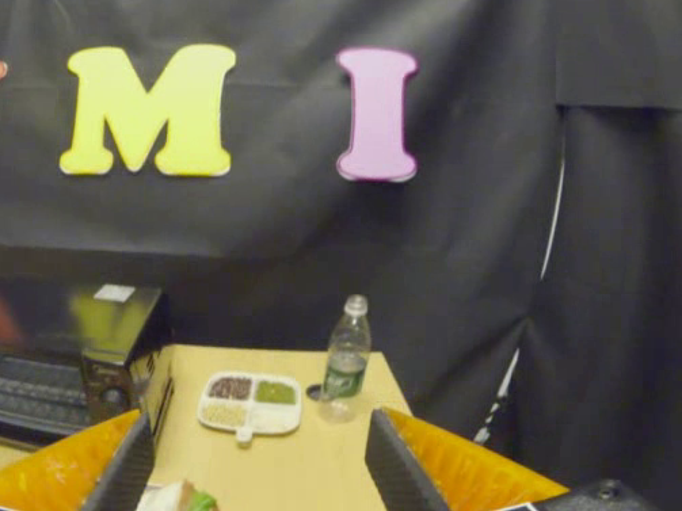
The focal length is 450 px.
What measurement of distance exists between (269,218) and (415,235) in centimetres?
29.4

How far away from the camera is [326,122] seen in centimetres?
77.8

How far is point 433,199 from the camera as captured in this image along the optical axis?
85.6 cm

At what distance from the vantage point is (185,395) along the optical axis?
0.640 metres

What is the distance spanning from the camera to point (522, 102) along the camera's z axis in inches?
32.77

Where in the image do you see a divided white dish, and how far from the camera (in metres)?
(252, 403), 0.638 metres

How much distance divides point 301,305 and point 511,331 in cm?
50.9

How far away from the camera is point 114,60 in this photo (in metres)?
0.677

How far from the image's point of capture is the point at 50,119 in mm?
662

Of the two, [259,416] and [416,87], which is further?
[416,87]

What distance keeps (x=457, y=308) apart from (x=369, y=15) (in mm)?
713

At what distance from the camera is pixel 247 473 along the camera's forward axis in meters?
0.494

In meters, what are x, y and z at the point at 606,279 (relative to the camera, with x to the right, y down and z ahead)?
(0.530, 0.055, 0.736)

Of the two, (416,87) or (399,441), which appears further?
(416,87)

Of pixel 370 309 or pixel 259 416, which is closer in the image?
pixel 259 416

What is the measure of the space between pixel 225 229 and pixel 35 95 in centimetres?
50.3

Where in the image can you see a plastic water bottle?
(346, 349)

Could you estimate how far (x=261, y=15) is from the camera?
717 millimetres

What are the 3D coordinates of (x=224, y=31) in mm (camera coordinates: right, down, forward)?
(-204, -493, 712)
